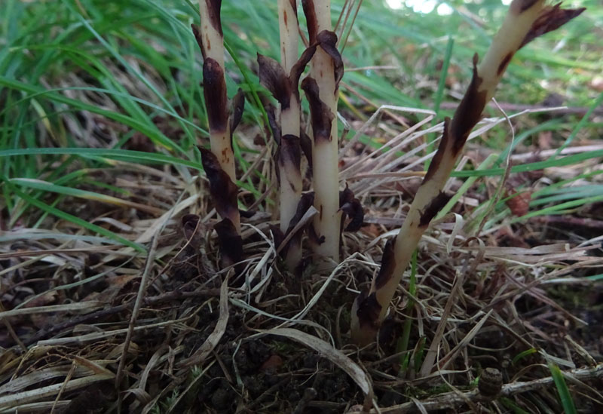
(1) What is the distance between the camera and the thin dry stick @ x=136, y=308 in inches? Spell it out.
Solution: Seven inches.
(2) What is the distance between the camera and the dry grass blade @ x=329, y=355 in inches? Spell it out.
Solution: Six inches.
(3) What is the distance between the camera and the dark brown scale leaf @ x=467, y=111 in inches? Spell it out.
Solution: Five inches.
(4) What is the distance between the camera and the brown dried leaf @ x=550, y=21 in inches? Spell it out.
Solution: Five inches.
(5) What is the distance between the camera and the point at x=184, y=292 in inches? Spell it out.
Solution: Seven inches.
(6) What is the distance between the camera and the point at x=186, y=261 in inches? Spell it out.
Solution: Seven inches.
(7) How far would I have to move to get from the brown dried leaf @ x=550, y=21 to the dark brown scale leaf @ x=467, y=111 in a straight line in inches? Spell it out.
Solution: One inch.
